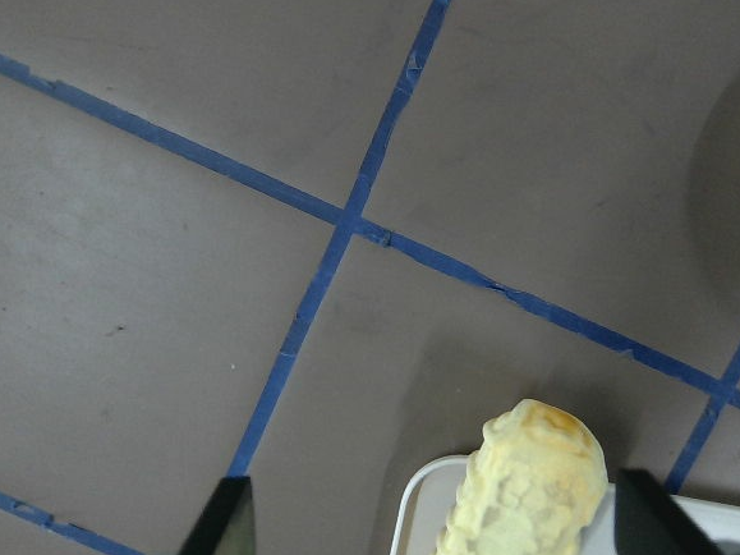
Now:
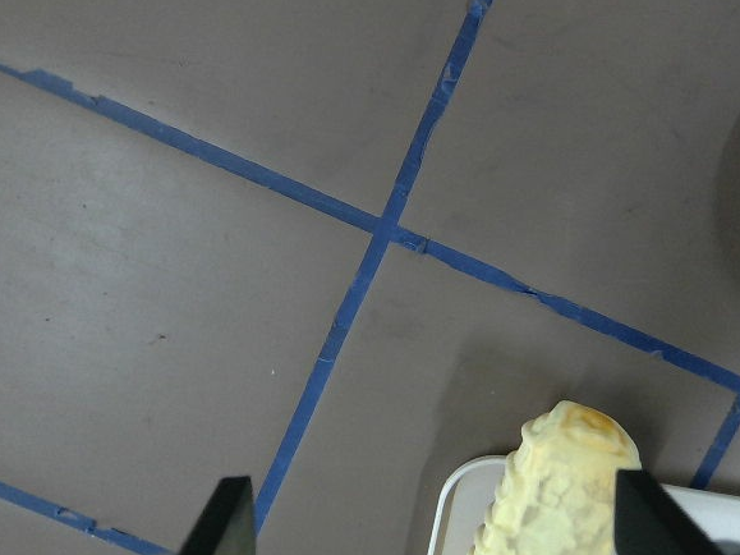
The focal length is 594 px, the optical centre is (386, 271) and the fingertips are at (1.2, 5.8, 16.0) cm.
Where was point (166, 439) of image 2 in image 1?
[124, 433]
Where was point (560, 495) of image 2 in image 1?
[520, 496]
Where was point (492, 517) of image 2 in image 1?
[453, 518]
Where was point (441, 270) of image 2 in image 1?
[405, 263]
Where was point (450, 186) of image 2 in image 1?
[415, 177]
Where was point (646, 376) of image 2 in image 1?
[615, 376]
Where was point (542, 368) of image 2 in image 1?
[509, 366]
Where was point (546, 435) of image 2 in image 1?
[506, 434]
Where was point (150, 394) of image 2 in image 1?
[107, 387]
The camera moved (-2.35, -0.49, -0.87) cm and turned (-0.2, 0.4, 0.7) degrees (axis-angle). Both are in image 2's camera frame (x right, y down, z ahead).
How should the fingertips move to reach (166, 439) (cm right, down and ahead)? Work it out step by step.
Same point in image 1: (124, 433)
Lens distortion: small
Without the rotation = (124, 433) rotated by (0.2, -0.4, -0.7) degrees = (121, 434)
Parallax in x = 121 - 166 = -45 px
Pixels from centre = 121 - 386 = -265 px
Depth = (focal length * move right - pixels from centre * move ahead) / parallax = (594 * (-2.35) - (-265) * (-0.87)) / (-45) = (-1395.9 - 230.55) / (-45) = -1626.45 / (-45) = 36.1 cm
Right of the camera = (x - centre x) * depth / focal length = (166 - 386) * 36.1 / 594 = -13.4 cm
Down from the camera = (y - centre y) * depth / focal length = (439 - 271) * 36.1 / 594 = 10.2 cm
Offset = (right, down, depth) - fingertips = (-13.4, 10.2, 36.1) - (1.2, 5.8, 16.0) = (-14.6, 4.4, 20.1) cm
Between the fingers? no
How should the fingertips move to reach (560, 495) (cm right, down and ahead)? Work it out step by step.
Same point in image 1: (520, 496)
Lens distortion: small
Without the rotation = (520, 496) rotated by (0.2, -0.4, -0.7) degrees = (518, 492)
Parallax in x = 518 - 560 = -42 px
Pixels from centre = 518 - 386 = 132 px
Depth = (focal length * move right - pixels from centre * move ahead) / parallax = (594 * (-2.35) - 132 * (-0.87)) / (-42) = (-1395.9 - (-114.84)) / (-42) = -1281.06 / (-42) = 30.5 cm
Right of the camera = (x - centre x) * depth / focal length = (560 - 386) * 30.5 / 594 = 8.9 cm
Down from the camera = (y - centre y) * depth / focal length = (495 - 271) * 30.5 / 594 = 11.5 cm
Offset = (right, down, depth) - fingertips = (8.9, 11.5, 30.5) - (1.2, 5.8, 16.0) = (7.7, 5.7, 14.5) cm
Between the fingers? no
